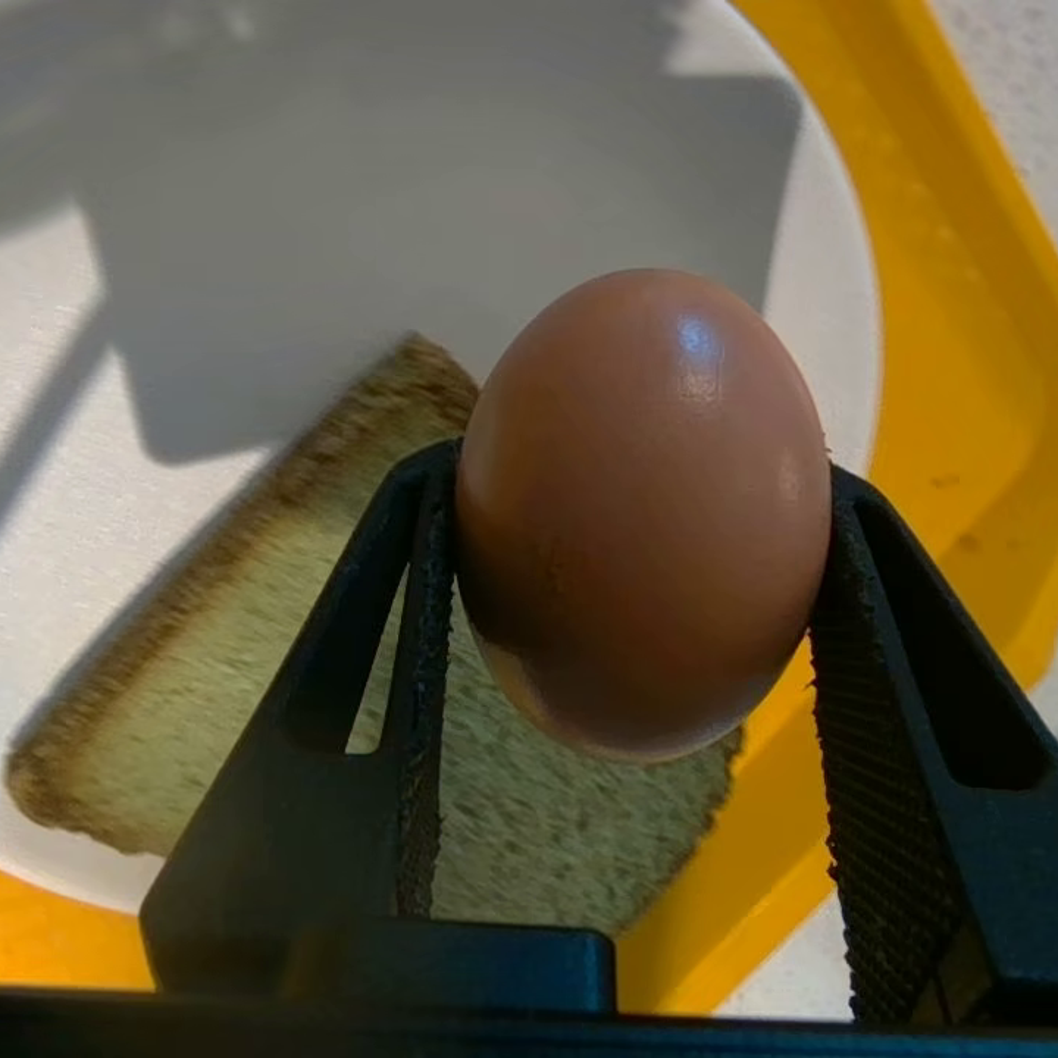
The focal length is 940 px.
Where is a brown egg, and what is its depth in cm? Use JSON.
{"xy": [644, 465], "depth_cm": 9.5}
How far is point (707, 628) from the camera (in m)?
0.098
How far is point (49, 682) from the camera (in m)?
0.163
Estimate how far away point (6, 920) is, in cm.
19.9
